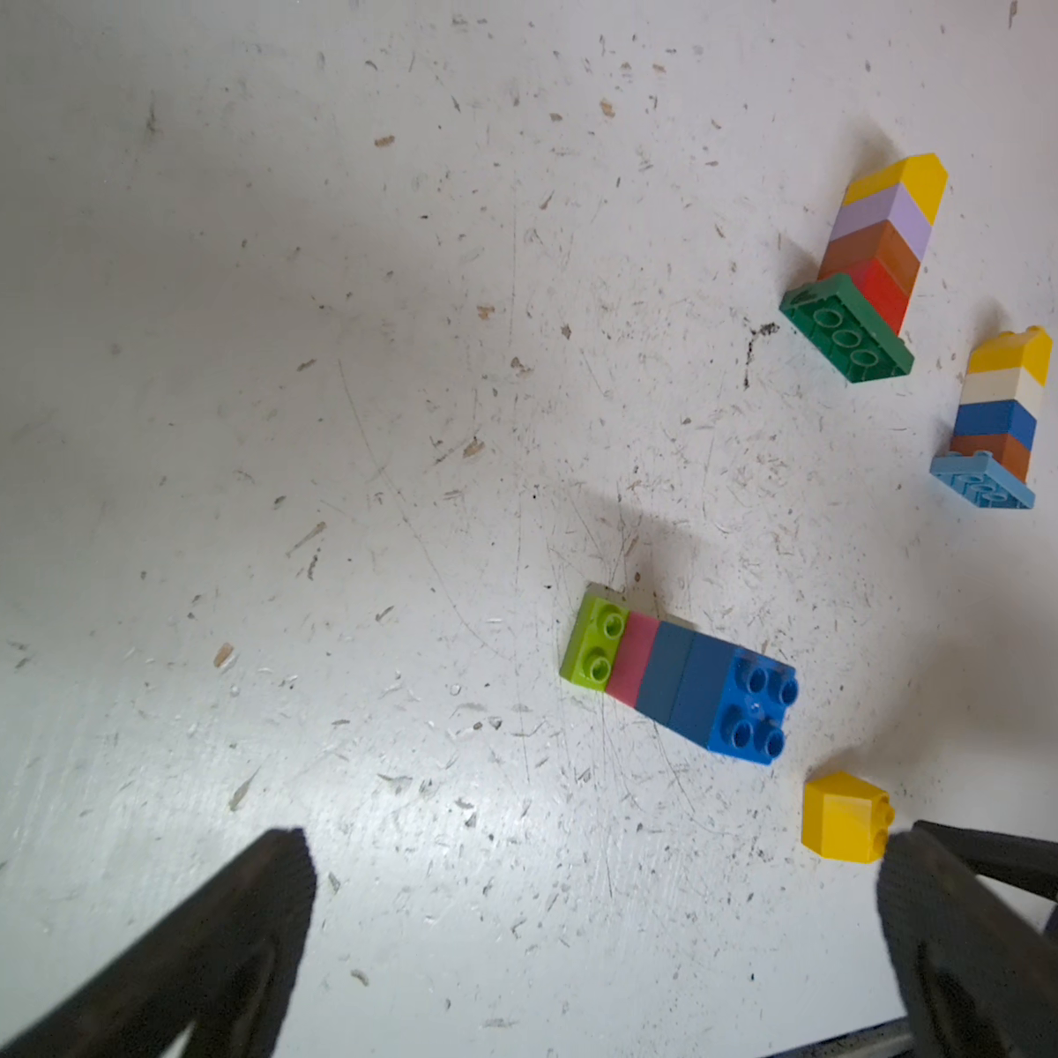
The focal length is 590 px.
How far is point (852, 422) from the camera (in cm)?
31.1
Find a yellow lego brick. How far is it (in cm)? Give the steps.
Position in the image: (848, 809)
Edge pixels: (804, 814), (893, 820)
Apparent span = √((893 − 804)² + (820 − 814)²) = 89 px
Real span ≈ 4.3 cm
Depth = focal length × real span ÷ apparent span = 590 × 4.3 ÷ 89 = 28.5 cm
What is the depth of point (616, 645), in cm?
22.7
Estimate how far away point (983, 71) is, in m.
0.36
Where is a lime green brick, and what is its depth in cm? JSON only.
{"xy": [590, 659], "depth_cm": 22.0}
